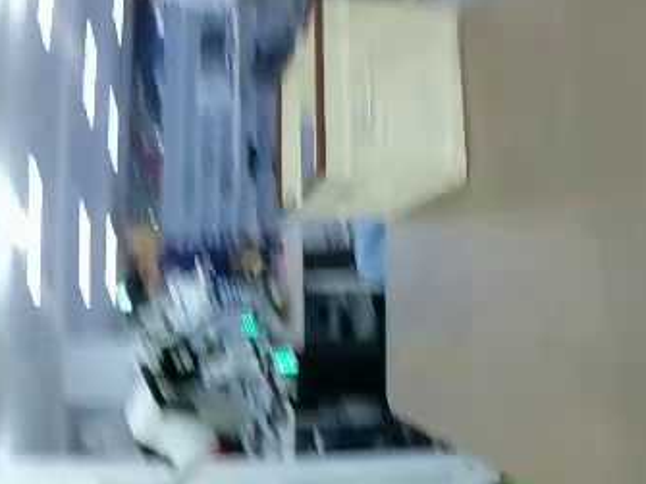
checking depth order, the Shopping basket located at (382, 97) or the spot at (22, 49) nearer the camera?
The Shopping basket located at (382, 97) sits closer.

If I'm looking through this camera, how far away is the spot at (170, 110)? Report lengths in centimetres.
It's roughly 475.5 cm from the lens.

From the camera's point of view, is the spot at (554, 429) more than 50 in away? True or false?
false

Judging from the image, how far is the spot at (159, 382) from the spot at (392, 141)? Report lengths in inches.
I'd say 25.2 in.

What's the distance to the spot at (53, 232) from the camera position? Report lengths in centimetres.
379.8 cm or so.

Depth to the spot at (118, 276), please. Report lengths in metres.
Close to 4.747 m.

